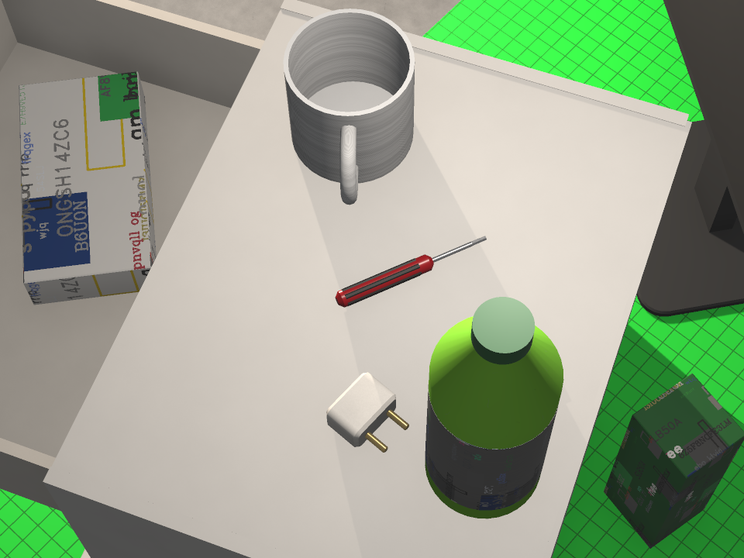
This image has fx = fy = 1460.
Q: Range to the mug located at <350, 80>?
A: 98.2 cm
Q: Range to the bottle located at <490, 409>?
A: 72.1 cm
Q: Range to the box located at <672, 459>?
A: 120.3 cm
Q: Range to the surface at <36, 65>?
A: 115.2 cm
Q: Range to the surface at <690, 256>?
A: 150.1 cm
